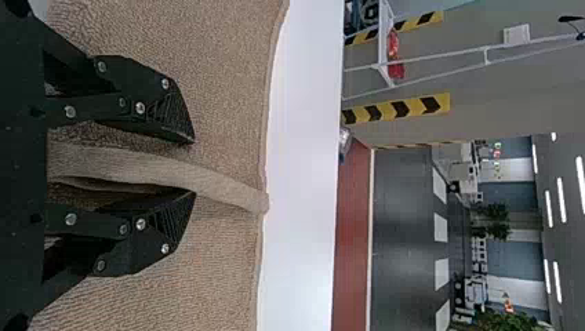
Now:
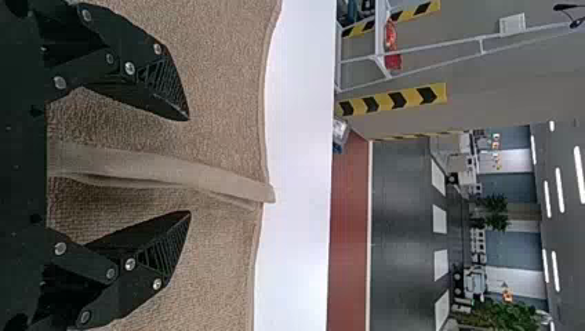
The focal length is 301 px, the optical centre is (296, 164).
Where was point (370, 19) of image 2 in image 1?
[373, 28]
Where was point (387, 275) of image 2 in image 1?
[388, 284]
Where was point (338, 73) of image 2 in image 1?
[342, 82]
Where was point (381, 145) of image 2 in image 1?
[383, 153]
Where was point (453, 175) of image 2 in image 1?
[454, 184]
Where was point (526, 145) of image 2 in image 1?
[527, 154]
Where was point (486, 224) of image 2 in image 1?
[487, 232]
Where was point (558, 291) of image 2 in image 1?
[559, 302]
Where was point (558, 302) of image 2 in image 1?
[559, 314]
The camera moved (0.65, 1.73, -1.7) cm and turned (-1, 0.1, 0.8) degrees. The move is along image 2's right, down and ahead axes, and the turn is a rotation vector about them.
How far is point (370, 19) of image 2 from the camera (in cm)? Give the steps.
Same point in image 1: (373, 28)
Lens distortion: small
With the camera's turn undone = (373, 28) rotated by (1, -0.1, -0.8) degrees = (371, 21)
Shift in y = 21 - 19 = 2 px, too small to triangulate
Depth by eye ≈ 224.1 cm
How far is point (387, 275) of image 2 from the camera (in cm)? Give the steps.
Same point in image 1: (388, 284)
Lens distortion: small
With the camera's turn undone = (388, 284) rotated by (1, -0.1, -0.8) degrees = (388, 277)
Shift in y = 277 - 275 = 2 px, too small to triangulate
Depth by eye ≈ 333.5 cm
